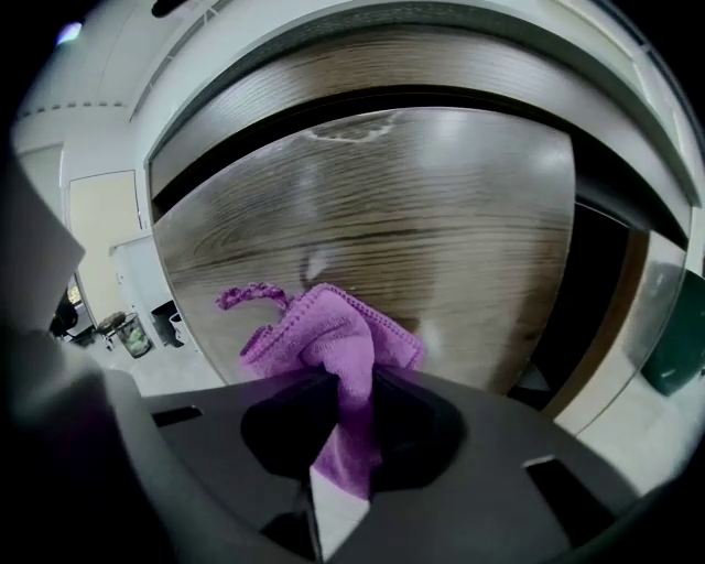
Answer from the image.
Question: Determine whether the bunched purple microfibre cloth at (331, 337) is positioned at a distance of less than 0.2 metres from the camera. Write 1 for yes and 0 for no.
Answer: 1

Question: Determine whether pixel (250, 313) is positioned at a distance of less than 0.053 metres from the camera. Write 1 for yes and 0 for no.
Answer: 0

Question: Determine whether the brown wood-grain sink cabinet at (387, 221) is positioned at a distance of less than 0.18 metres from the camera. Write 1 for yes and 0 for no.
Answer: 1

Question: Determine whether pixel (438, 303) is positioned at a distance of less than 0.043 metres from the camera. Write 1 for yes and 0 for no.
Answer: 0

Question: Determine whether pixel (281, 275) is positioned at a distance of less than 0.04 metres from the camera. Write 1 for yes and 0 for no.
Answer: 0

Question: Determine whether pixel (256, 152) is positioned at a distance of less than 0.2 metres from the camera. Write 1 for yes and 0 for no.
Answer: 1

